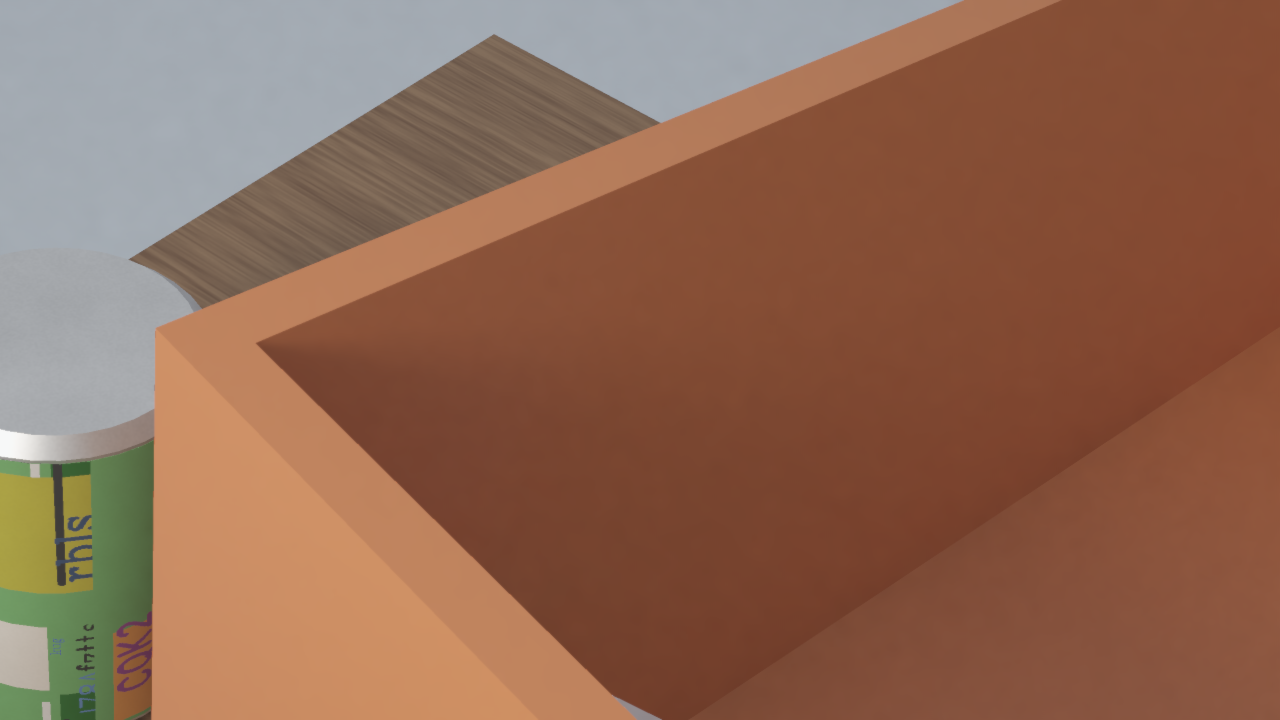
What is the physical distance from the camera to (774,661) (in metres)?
0.57

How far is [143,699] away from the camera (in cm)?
50.9

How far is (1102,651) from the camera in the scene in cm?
59.3

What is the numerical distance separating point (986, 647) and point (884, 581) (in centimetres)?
3.6

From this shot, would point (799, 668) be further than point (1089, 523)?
No

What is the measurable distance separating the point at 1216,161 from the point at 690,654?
0.21 meters

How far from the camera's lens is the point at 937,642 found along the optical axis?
0.58 meters

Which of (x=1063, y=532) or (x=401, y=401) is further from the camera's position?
(x=1063, y=532)

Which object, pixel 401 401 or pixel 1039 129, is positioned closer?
pixel 401 401

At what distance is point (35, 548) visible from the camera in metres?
0.46

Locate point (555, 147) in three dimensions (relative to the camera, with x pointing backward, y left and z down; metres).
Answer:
(-0.740, 0.032, -0.080)

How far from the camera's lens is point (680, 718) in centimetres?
54.1

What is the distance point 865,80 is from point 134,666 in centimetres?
24.1

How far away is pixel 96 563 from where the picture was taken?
46.4 cm

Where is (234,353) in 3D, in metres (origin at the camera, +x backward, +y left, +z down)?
(-0.310, 0.064, -0.001)

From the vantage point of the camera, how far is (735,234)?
0.40m

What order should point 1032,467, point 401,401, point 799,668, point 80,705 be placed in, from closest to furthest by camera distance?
point 401,401 → point 80,705 → point 799,668 → point 1032,467

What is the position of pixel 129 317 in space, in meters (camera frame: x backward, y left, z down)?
(-0.471, 0.123, -0.010)

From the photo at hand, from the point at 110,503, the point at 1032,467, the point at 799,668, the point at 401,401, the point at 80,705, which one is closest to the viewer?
the point at 401,401

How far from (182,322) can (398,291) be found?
37mm

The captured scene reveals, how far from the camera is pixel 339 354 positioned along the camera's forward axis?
1.082ft

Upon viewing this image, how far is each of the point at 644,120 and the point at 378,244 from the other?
1.431 ft

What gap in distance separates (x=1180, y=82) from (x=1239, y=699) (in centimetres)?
19.2
